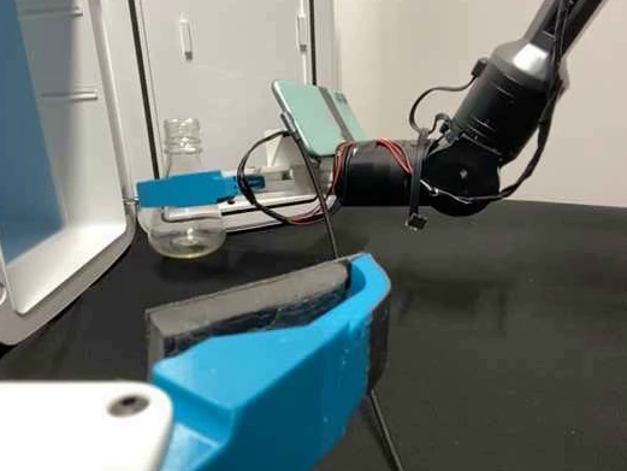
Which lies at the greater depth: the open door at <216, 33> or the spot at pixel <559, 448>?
the open door at <216, 33>
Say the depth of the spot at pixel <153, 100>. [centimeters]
roughly 60.4 centimeters
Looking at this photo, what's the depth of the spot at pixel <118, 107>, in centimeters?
roughly 59.2 centimeters
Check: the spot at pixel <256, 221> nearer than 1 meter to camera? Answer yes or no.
yes
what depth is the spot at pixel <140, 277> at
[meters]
roughly 0.574 meters
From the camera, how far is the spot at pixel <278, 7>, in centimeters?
roughly 62.5 centimeters
